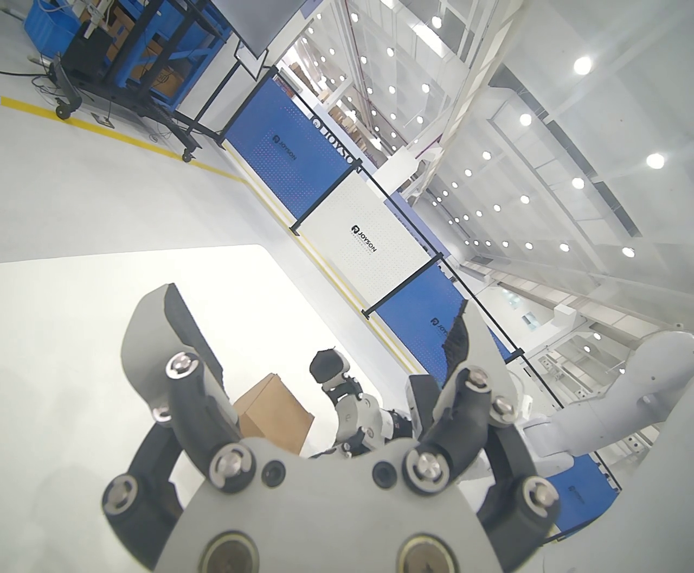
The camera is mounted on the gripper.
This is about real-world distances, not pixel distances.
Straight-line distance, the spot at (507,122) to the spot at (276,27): 4.98 m.
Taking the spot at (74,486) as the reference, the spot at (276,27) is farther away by 1.36 m.
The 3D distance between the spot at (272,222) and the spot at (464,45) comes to 4.06 m.
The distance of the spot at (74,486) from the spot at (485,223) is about 7.89 m.
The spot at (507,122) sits 4.62 m from the camera.
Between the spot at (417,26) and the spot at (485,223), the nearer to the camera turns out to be the spot at (417,26).
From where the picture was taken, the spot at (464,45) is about 3.68 m away.
